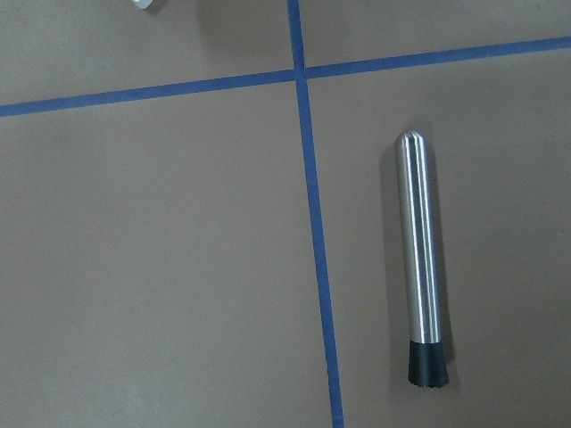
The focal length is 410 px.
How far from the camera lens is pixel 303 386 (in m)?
0.36

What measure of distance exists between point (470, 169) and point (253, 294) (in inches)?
8.46

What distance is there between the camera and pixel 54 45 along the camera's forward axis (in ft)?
1.19

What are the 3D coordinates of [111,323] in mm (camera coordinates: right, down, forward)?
(-155, 95, 370)

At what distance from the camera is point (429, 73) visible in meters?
0.35

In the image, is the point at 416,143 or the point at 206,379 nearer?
the point at 416,143

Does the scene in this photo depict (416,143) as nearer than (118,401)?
Yes

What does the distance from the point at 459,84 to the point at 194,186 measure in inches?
9.58

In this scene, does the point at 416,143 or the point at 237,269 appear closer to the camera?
the point at 416,143

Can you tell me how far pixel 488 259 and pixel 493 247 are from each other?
12 millimetres

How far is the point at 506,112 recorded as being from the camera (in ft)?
1.15

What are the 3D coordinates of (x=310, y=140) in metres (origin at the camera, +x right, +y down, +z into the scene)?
(0.021, -0.066, 0.357)

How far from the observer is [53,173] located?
366mm

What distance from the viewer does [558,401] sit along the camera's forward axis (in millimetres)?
358

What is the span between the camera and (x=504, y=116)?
35.1 centimetres

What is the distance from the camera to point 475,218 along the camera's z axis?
355 millimetres

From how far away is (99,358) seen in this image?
37.1cm

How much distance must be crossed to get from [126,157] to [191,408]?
0.23 meters

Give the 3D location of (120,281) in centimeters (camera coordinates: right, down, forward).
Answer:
(-14.6, 5.8, 36.8)

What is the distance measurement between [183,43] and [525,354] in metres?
0.40

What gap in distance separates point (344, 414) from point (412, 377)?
0.228 feet
